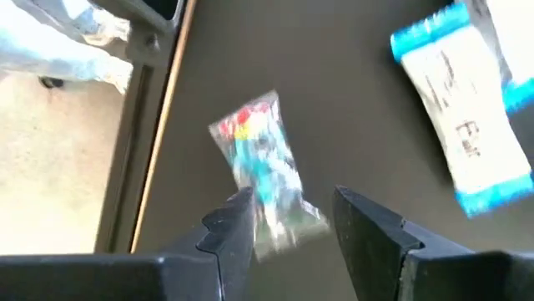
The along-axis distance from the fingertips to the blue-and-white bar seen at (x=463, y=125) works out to 1.1 in.
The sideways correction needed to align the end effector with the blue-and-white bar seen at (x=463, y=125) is 3.1 in right.
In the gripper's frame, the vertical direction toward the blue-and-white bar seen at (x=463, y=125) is up.
